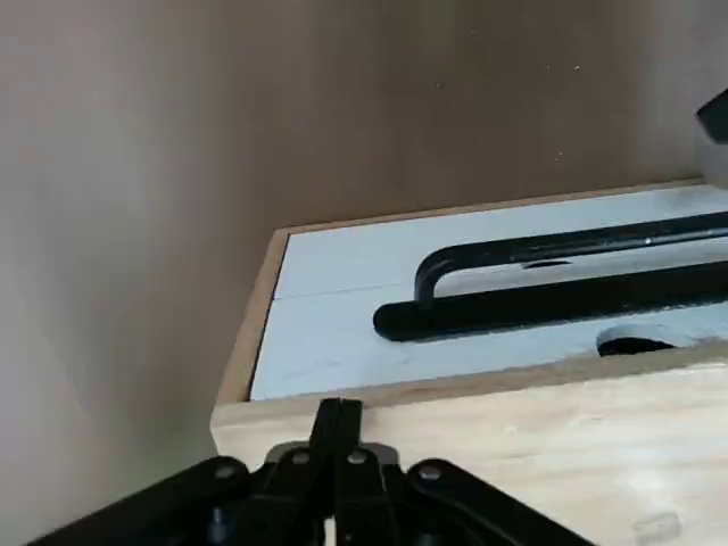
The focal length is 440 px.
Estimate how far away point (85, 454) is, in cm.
44.1
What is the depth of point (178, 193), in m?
0.33
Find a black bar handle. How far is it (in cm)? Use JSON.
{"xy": [446, 261], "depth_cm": 19.5}
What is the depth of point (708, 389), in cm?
16.4
